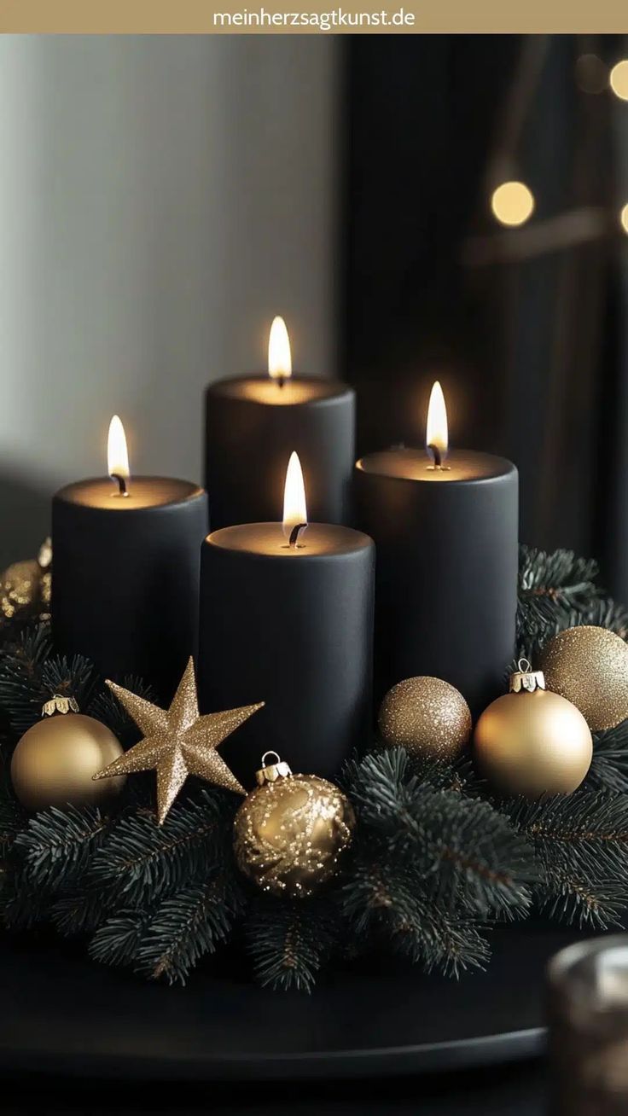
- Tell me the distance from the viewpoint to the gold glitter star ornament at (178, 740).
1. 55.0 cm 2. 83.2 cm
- 2
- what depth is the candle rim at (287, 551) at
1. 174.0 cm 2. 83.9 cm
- 2
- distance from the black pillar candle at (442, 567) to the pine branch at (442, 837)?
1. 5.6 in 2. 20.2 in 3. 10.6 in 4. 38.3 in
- 1
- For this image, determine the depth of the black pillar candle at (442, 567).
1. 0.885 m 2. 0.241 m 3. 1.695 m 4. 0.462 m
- 1
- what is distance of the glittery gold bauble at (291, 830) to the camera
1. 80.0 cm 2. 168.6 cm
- 1
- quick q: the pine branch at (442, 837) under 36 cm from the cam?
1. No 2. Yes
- 1
